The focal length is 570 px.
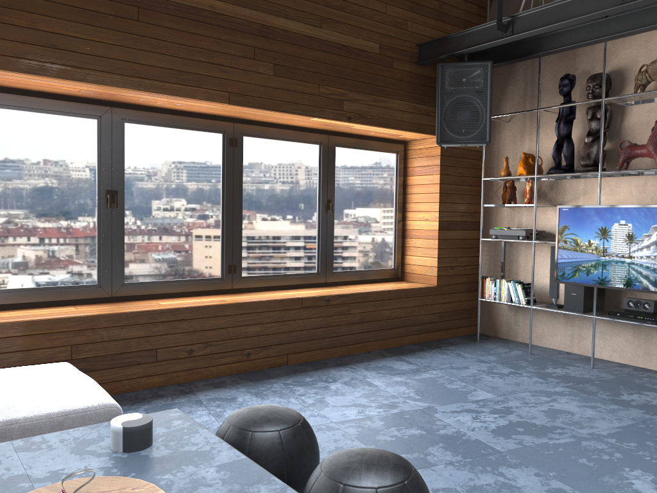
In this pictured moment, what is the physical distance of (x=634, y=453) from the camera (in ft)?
9.45

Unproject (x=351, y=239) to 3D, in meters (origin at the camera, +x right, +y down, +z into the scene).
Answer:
(0.22, -0.06, 5.42)

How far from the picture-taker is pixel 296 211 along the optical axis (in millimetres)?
5018

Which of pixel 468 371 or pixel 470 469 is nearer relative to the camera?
pixel 470 469

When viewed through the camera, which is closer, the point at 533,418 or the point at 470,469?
the point at 470,469

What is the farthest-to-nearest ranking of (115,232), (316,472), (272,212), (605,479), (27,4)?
1. (272,212)
2. (115,232)
3. (27,4)
4. (605,479)
5. (316,472)

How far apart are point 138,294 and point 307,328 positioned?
1.31m

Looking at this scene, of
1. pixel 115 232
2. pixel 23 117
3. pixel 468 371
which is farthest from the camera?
pixel 468 371

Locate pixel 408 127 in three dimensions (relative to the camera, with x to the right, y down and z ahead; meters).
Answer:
(0.72, -1.07, 5.14)

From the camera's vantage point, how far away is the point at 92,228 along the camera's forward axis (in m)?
3.99

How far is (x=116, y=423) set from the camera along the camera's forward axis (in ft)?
5.82

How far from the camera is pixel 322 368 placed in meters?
4.39

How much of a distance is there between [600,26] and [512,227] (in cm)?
194

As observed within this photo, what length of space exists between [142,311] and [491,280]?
3224 mm

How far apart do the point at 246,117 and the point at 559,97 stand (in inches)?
111

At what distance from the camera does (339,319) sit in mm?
4764

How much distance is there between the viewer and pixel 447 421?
3.29m

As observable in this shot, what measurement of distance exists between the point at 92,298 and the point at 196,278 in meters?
0.79

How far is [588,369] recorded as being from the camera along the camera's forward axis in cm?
451

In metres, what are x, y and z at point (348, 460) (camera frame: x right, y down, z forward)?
(0.06, 0.63, 1.66)

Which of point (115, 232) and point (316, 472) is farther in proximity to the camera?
point (115, 232)

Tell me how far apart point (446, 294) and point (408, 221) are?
2.69 ft

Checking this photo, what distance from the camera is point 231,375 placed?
417 cm
